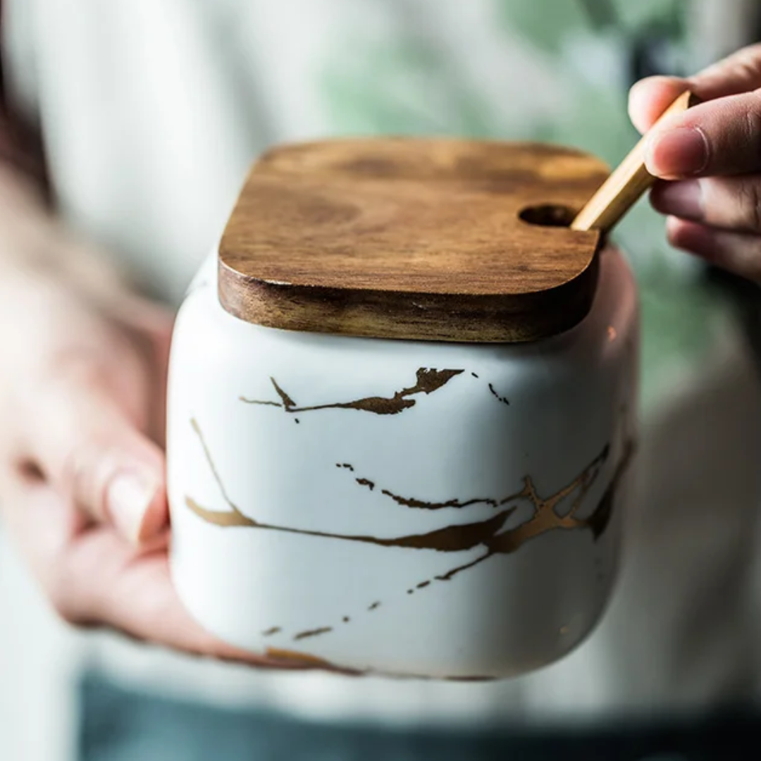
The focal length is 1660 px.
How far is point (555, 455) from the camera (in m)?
0.35
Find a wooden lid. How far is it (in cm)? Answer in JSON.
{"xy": [414, 241], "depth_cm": 36.5}
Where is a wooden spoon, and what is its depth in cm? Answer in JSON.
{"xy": [626, 180], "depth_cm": 36.3}
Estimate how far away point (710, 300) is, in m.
0.53
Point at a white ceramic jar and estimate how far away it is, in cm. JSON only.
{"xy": [399, 485], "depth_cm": 35.4}
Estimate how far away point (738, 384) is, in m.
0.54
